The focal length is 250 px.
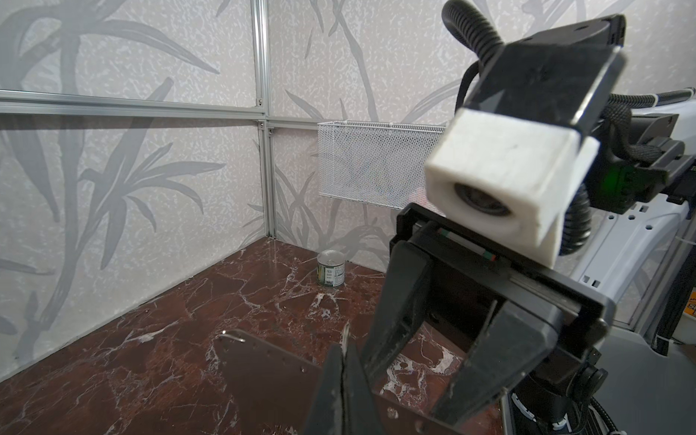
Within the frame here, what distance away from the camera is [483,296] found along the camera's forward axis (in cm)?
12.1

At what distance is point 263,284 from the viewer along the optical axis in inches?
25.15

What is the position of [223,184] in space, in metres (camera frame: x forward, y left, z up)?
(0.740, 0.371, 0.091)

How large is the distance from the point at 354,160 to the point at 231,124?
37.2 centimetres

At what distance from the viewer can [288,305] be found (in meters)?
0.576

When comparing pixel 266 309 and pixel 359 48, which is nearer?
pixel 266 309

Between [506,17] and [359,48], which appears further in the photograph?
[359,48]

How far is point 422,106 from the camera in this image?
63.6 cm

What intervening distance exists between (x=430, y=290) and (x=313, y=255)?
66.0cm

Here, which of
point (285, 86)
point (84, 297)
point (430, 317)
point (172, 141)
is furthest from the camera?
point (285, 86)

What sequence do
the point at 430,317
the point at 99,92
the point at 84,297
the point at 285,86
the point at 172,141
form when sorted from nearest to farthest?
the point at 430,317 < the point at 99,92 < the point at 84,297 < the point at 172,141 < the point at 285,86

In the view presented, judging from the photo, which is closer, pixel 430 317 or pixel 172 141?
pixel 430 317

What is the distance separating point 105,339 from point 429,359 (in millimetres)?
603

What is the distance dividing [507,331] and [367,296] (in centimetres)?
53.3

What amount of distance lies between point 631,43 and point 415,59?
1.274ft

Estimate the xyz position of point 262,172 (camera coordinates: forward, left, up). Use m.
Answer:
(0.867, 0.299, 0.146)

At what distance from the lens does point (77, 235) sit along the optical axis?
1.528ft

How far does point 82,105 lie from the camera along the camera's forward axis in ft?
1.360

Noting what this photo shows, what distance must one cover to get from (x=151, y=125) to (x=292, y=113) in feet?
1.232

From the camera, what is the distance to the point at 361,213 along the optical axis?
793 mm

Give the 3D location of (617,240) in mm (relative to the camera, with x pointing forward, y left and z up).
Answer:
(319, -336, -27)

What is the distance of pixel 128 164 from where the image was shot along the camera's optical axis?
20.48 inches

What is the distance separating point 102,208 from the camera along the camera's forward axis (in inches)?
19.45
